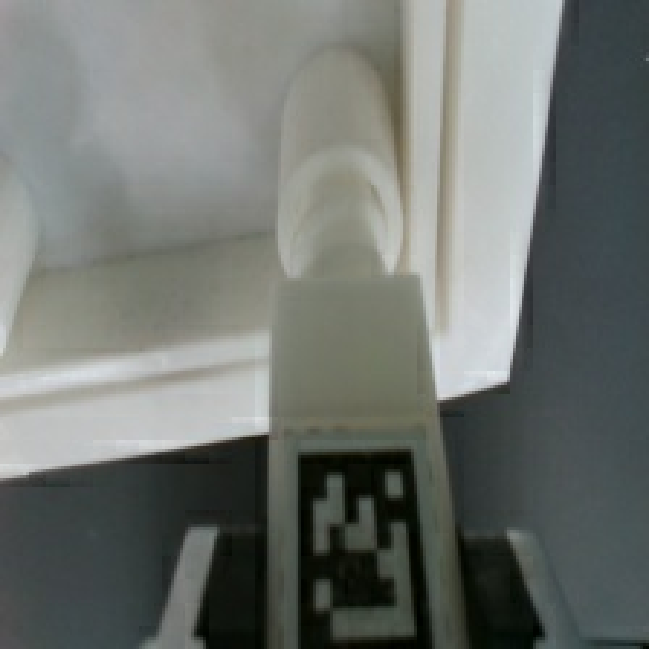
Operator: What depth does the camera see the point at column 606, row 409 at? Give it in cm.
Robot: About 21.0 cm.
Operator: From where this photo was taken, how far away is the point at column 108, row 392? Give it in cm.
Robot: About 15.0 cm.
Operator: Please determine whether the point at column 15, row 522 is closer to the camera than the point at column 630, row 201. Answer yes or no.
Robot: No.
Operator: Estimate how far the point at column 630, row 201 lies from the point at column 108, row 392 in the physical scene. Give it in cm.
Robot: About 17.9 cm.
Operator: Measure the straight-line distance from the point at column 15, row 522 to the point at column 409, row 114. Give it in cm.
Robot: About 24.8 cm.
